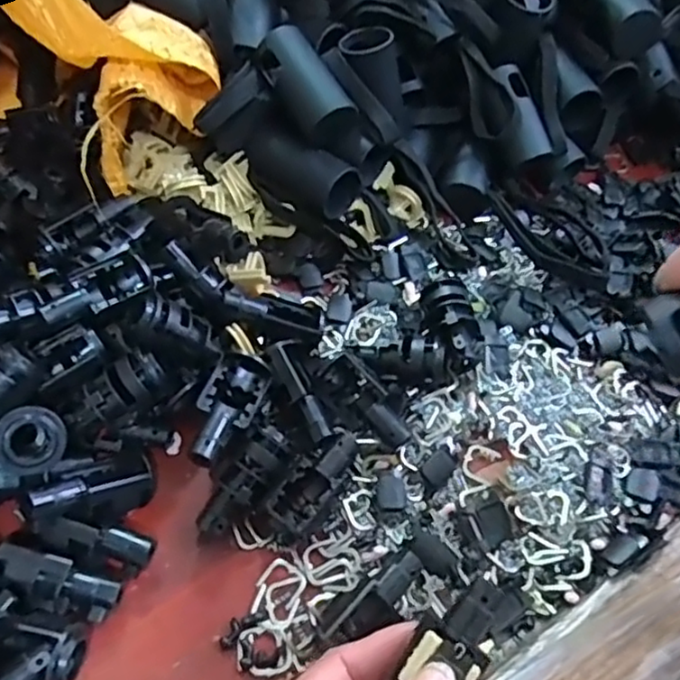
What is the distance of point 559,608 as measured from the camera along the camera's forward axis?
0.285 m

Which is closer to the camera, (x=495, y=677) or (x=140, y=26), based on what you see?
(x=495, y=677)

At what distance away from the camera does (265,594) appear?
28.7cm

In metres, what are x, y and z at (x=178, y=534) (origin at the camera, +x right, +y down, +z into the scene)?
(-0.074, 0.089, 0.300)

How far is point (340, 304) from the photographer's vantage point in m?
0.372

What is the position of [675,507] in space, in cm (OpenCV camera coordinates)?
(15.8, 7.9, 31.0)

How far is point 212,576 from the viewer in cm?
29.0

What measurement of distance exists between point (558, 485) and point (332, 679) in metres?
0.147

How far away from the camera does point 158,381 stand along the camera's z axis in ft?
0.959

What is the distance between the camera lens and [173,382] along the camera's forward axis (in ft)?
1.026

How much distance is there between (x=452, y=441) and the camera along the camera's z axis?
32.4cm

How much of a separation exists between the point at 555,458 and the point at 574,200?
18.4 centimetres

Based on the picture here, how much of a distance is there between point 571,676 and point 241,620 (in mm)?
137

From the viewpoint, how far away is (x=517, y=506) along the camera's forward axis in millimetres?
313

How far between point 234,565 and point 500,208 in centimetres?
24.5

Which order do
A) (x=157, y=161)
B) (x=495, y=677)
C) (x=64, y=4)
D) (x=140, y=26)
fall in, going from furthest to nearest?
(x=157, y=161) > (x=140, y=26) > (x=64, y=4) > (x=495, y=677)

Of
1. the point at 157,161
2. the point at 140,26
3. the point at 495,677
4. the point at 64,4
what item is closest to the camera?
the point at 495,677

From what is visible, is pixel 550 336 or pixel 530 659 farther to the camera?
pixel 550 336

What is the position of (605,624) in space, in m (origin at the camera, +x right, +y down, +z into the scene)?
(0.111, 0.119, 0.275)

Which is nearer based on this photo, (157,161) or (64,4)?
(64,4)

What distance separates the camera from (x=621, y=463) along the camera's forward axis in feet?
1.058

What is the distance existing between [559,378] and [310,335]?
13.5 cm

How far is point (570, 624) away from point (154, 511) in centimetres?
19.0
